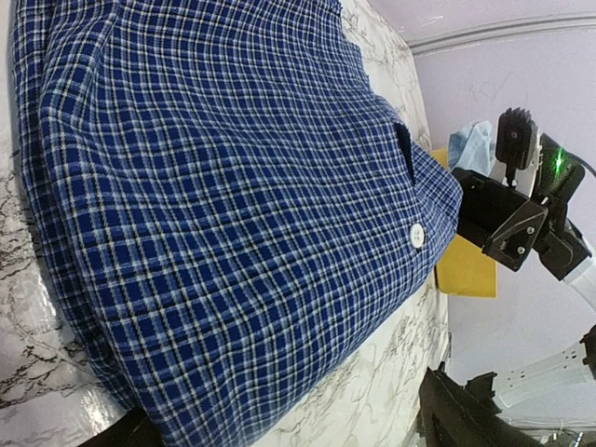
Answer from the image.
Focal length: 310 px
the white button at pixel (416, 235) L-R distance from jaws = right 6 centimeters
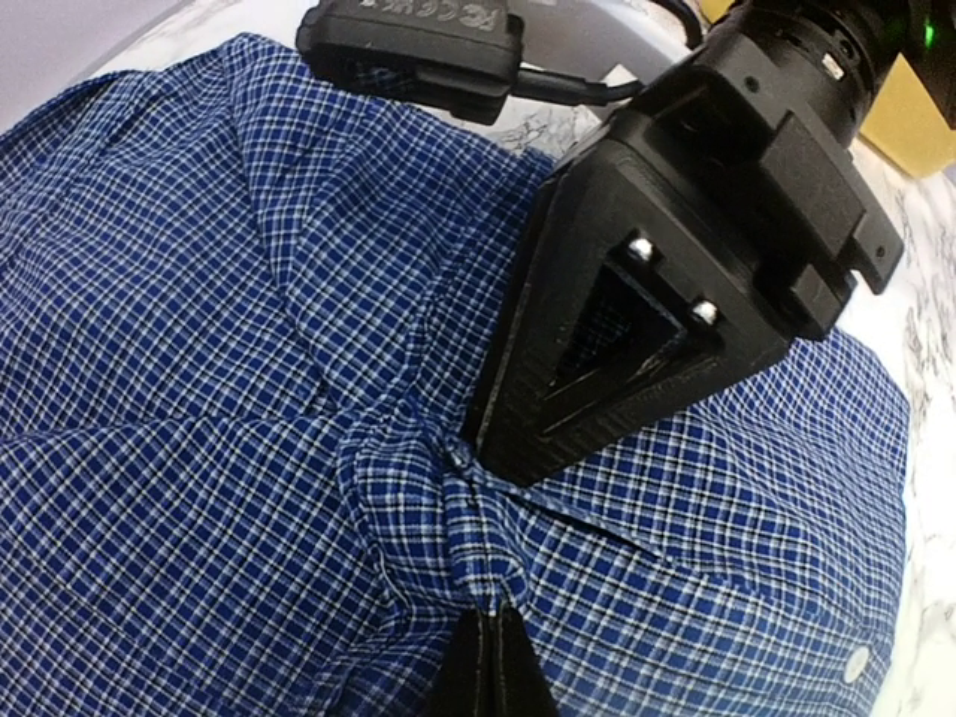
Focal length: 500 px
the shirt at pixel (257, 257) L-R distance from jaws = left 8 centimeters
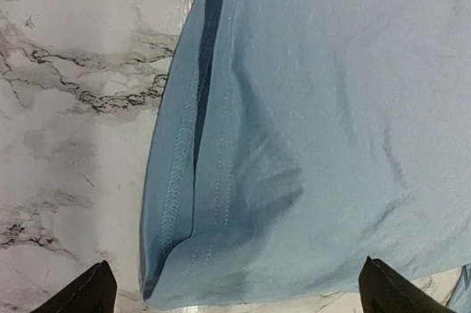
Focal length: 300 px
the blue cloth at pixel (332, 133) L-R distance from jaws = right 6 centimeters
